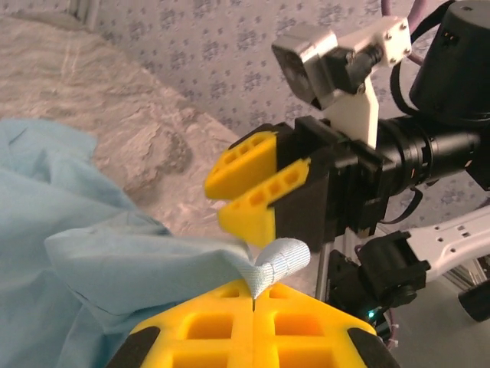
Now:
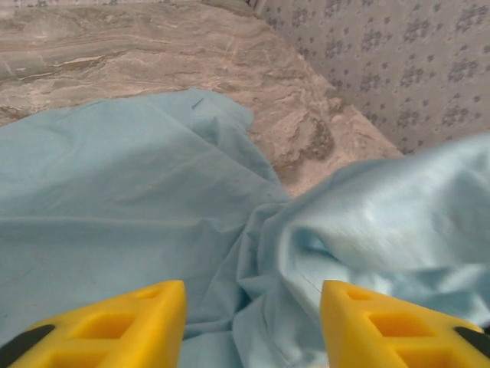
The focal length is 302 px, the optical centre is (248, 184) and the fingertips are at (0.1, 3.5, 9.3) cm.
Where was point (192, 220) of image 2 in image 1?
[30, 275]
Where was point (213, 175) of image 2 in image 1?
[49, 216]
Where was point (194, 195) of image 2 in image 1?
[26, 245]
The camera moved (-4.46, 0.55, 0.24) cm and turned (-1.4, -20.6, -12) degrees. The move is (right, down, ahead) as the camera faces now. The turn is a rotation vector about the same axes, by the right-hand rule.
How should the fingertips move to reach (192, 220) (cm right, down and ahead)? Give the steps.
Match in image 1: (30, 275)
Lens distortion: small, but the parallax is too slight for a reliable depth
Depth by eye ≈ 33.1 cm
Right of the camera = (x - centre x) × depth / focal length = (192 - 248) × 33.1 / 302 = -6.1 cm
Down from the camera = (y - centre y) × depth / focal length = (220 - 184) × 33.1 / 302 = 3.9 cm
Offset = (right, down, depth) - fingertips = (-6.1, 3.9, 33.1) - (0.1, 3.5, 9.3) = (-6.2, 0.4, 23.8) cm
Would the fingertips close on that exact spot? no
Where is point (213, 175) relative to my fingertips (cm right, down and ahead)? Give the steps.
Match in image 1: (49, 216)
Lens distortion: small, but the parallax is too slight for a reliable depth
Depth by eye ≈ 35.4 cm
Right of the camera = (x - centre x) × depth / focal length = (213 - 248) × 35.4 / 302 = -4.1 cm
Down from the camera = (y - centre y) × depth / focal length = (175 - 184) × 35.4 / 302 = -1.1 cm
Offset = (right, down, depth) - fingertips = (-4.1, -1.1, 35.4) - (0.1, 3.5, 9.3) = (-4.2, -4.6, 26.1) cm
Would the fingertips close on that exact spot? no
